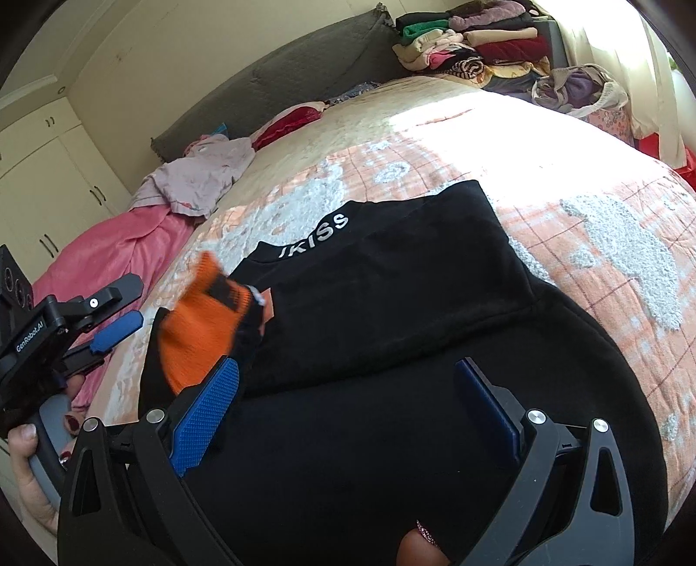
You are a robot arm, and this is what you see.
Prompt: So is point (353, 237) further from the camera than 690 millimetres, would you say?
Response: No.

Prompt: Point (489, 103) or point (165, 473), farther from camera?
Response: Point (489, 103).

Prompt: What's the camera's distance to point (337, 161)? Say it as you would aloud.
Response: Five hundred twenty-five millimetres.

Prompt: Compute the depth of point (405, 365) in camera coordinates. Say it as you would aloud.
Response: One hundred sixty-four millimetres.

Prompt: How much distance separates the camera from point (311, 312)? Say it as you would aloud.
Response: Two hundred thirty-one millimetres.

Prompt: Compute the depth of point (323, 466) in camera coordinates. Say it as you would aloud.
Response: One hundred thirty-three millimetres.

